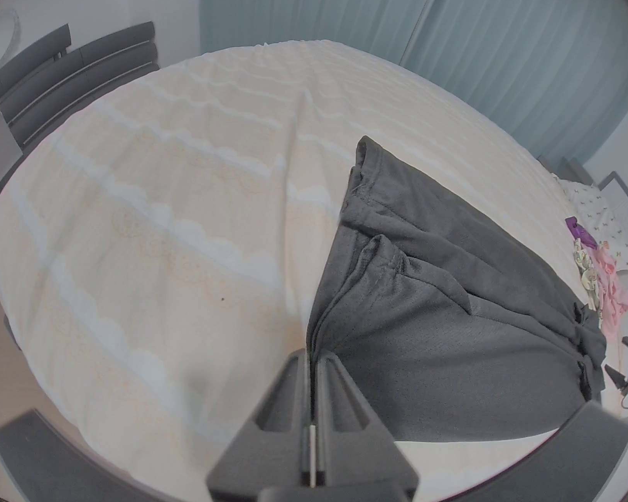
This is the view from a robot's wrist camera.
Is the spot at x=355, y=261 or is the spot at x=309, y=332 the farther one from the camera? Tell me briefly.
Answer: The spot at x=355, y=261 is deeper.
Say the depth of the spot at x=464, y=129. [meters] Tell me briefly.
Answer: Maybe 0.390 m.
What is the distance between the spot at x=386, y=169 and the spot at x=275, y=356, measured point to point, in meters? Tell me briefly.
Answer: ~0.171 m
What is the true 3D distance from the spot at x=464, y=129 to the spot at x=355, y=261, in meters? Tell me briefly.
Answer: It's about 0.551 m.
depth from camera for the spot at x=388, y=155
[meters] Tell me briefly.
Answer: 0.177 m.
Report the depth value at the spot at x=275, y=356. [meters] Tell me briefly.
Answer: It's about 0.093 m away.
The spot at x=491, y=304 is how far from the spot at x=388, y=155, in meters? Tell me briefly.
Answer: Around 0.166 m, point to point.
